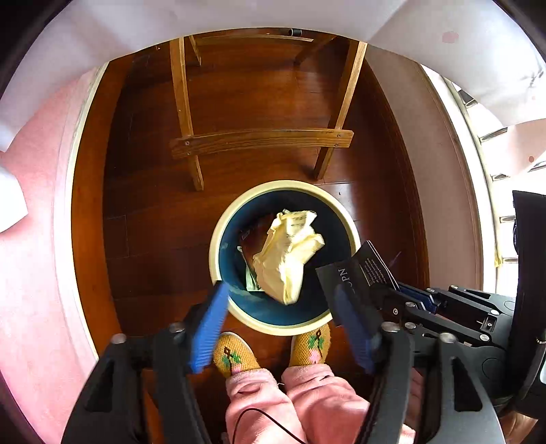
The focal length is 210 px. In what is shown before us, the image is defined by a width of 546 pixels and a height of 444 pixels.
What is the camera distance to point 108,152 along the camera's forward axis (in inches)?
22.09

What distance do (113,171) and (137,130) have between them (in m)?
0.172

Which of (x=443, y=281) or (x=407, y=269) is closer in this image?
(x=443, y=281)

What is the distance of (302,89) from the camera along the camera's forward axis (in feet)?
2.274

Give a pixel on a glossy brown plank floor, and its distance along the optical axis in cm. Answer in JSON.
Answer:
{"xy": [154, 205], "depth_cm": 58.6}

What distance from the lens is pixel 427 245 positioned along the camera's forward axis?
64.5 cm

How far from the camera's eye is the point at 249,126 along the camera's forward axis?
64.9 centimetres

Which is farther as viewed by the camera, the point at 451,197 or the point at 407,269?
the point at 407,269

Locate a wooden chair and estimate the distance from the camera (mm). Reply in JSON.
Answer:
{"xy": [262, 139], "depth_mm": 446}

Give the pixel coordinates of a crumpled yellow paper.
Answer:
(290, 252)

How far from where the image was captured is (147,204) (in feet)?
1.908

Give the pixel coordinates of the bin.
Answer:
(218, 235)

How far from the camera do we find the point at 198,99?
2.052 ft

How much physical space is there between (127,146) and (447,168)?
3.588ft

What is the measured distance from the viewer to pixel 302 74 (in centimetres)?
70.0

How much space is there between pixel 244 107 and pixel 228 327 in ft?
2.435

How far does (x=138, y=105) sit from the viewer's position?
588 mm

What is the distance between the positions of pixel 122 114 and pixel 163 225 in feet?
1.750

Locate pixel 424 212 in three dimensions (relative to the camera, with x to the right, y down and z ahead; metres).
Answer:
(0.543, -0.077, 0.640)

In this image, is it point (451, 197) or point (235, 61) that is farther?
point (235, 61)

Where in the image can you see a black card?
[354,276]

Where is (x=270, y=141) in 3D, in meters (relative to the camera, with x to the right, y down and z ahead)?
(-0.017, -0.210, 0.454)
